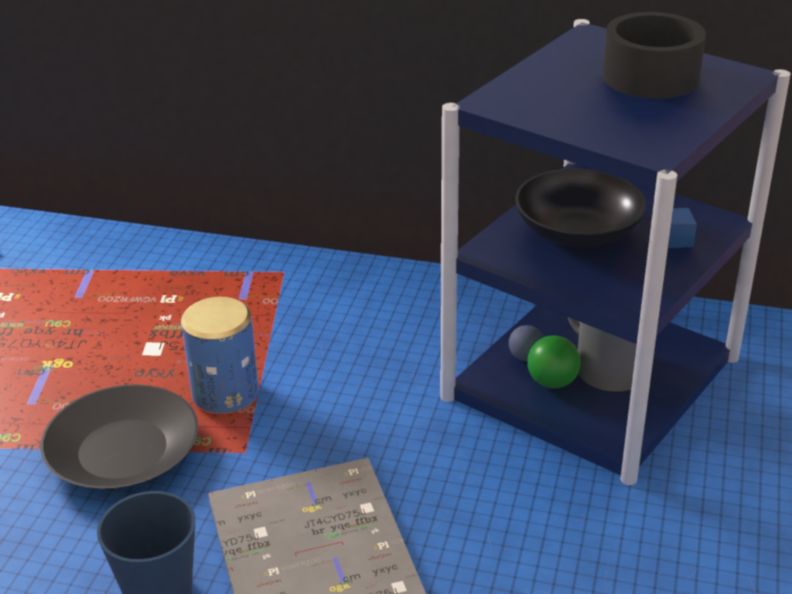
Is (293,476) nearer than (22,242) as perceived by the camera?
Yes

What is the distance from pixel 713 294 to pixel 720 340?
0.640 ft

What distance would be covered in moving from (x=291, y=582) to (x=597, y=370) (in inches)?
16.24

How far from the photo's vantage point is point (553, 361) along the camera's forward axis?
1307 mm

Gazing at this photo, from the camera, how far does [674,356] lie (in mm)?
1386

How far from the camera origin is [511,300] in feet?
4.952

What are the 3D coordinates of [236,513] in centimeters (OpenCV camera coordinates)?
(-15.6, 21.1, 120.3)

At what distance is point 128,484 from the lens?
1220 millimetres

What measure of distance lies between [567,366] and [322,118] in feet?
1.703

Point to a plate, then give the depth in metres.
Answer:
(119, 436), 1.309 metres

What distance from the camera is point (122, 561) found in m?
1.054

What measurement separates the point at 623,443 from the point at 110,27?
87.0 centimetres

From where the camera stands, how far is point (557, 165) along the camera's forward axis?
5.155 ft

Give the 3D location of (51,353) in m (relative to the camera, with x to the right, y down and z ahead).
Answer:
(-0.401, 0.066, 1.436)

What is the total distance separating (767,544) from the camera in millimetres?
1175

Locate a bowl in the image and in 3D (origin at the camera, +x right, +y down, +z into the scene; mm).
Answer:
(579,206), at (196, -96, 1320)

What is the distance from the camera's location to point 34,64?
5.548 feet

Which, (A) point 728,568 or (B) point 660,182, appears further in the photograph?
(A) point 728,568
